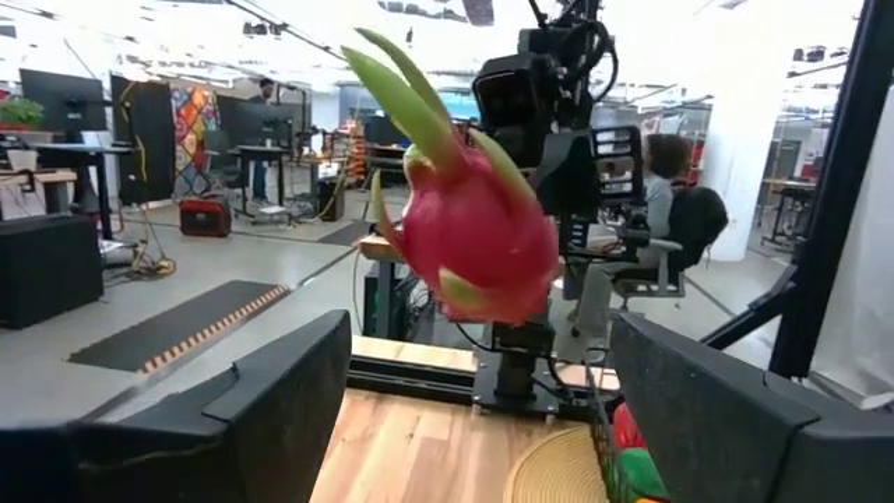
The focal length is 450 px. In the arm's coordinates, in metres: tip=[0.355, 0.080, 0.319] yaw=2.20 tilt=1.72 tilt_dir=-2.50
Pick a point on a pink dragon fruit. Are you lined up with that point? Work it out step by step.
Pink dragon fruit: pixel (477, 239)
Where the gripper would land if lowered vertically: below the image
Offset right in the image ≈ -0.005 m
Offset up in the image ≈ 0.015 m
Image right, in the arm's axes = (cos(yaw), sin(yaw)) = (cos(2.20), sin(2.20)) = (-0.589, 0.808)
Image up, in the arm's axes = (-sin(yaw), cos(yaw)) = (-0.808, -0.589)
Move = offset right × image right + offset up × image up = -0.005 × (-0.589, 0.808) + 0.015 × (-0.808, -0.589) = (-0.009, -0.013) m
New position = tip + move = (0.355, 0.080) + (-0.009, -0.013) = (0.346, 0.067) m
Length of the move = √((-0.009)² + (-0.013)²) = 0.016 m
Lined up (within 0.02 m)? 0.016 < 0.02, so yes
